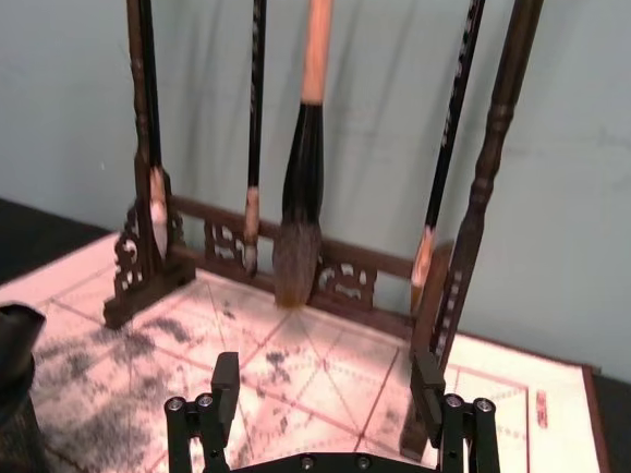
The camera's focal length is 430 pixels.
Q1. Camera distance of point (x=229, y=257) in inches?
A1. Approximately 13.6 inches

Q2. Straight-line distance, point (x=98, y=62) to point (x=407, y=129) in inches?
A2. Approximately 13.5 inches

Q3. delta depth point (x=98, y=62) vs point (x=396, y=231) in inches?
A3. Approximately 2.5 inches

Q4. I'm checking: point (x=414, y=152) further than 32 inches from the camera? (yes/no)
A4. No

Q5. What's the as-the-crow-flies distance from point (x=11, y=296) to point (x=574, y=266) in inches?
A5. Approximately 19.3 inches

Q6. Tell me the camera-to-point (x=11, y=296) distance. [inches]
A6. Approximately 15.2 inches

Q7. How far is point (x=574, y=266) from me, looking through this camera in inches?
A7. Approximately 13.6 inches

